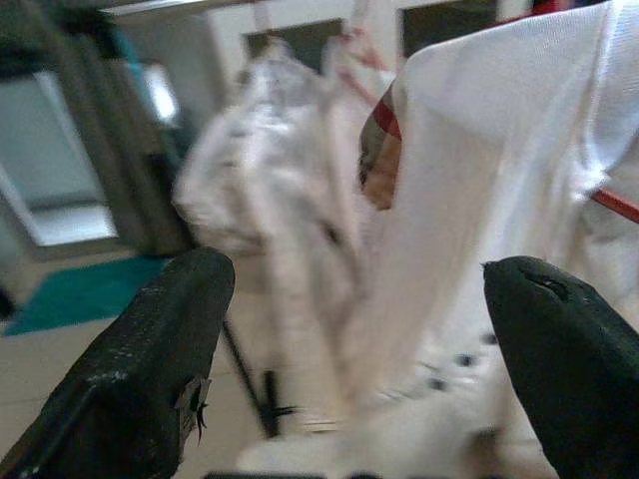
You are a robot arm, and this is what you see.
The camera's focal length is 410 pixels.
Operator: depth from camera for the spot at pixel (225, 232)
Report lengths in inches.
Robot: Its depth is about 17.4 in.
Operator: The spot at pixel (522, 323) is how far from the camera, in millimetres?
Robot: It's roughly 83 mm from the lens.
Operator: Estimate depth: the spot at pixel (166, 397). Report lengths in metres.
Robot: 0.065 m or so.
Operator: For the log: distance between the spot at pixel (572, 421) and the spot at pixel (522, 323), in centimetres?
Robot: Just about 2.0 cm.
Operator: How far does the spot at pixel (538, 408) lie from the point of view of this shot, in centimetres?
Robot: Estimated at 8.0 cm.
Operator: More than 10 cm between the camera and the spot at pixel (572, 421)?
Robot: No.
